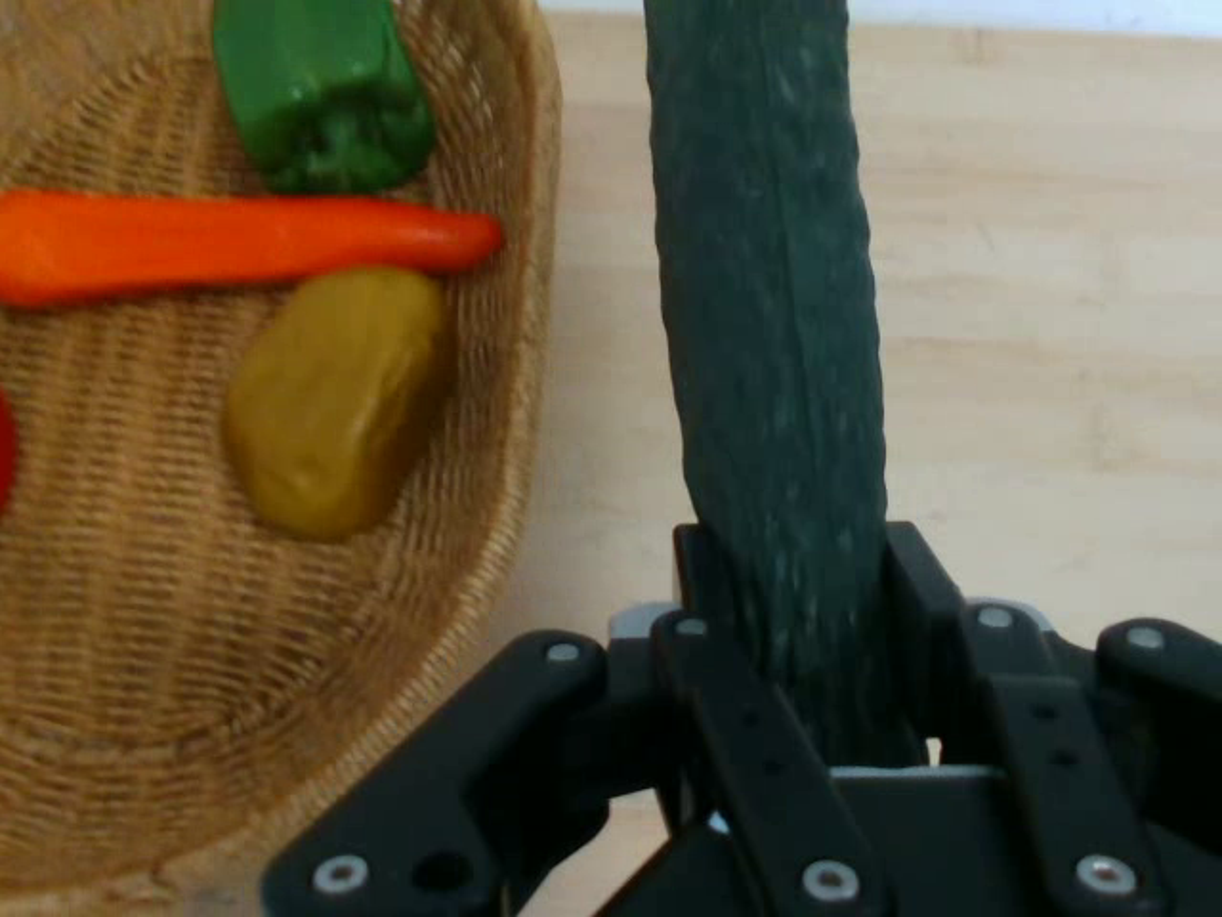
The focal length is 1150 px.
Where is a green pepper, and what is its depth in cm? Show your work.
Location: (325, 94)
Endpoints: (226, 97), (424, 97)
Size in the image = 424 - 226 = 198 px
True size ≈ 6.5 cm
Depth = focal length · true size / size in the image = 1150 · 6.5 / 198 = 37.8 cm
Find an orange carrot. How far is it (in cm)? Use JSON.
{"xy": [73, 247], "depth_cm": 35.6}
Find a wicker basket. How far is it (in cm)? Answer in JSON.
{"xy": [210, 673], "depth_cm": 37.2}
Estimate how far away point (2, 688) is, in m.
0.370
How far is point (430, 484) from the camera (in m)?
0.384
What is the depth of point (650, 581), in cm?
39.0
